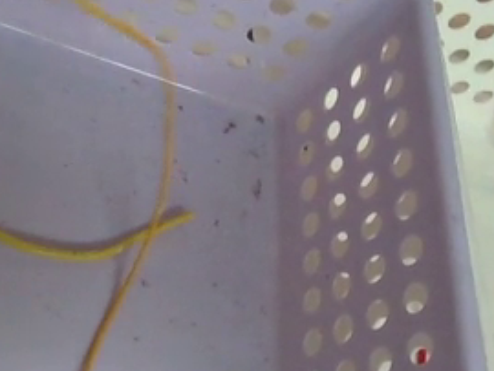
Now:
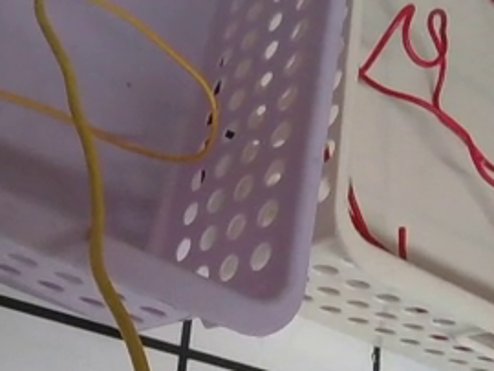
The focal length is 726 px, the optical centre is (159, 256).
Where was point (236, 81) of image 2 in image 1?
out of view
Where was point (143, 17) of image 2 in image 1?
out of view
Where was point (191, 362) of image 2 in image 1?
out of view
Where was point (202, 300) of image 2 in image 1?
out of view
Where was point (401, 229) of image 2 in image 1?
out of view
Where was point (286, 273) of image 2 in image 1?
out of view
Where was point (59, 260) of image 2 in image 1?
out of view
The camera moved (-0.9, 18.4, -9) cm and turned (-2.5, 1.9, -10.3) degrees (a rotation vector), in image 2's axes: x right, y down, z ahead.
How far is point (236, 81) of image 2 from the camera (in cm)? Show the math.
In image 1: out of view, so can't triangulate
Depth ≈ 27.7 cm
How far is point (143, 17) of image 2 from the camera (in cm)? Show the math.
In image 1: out of view, so can't triangulate
Depth ≈ 30.4 cm
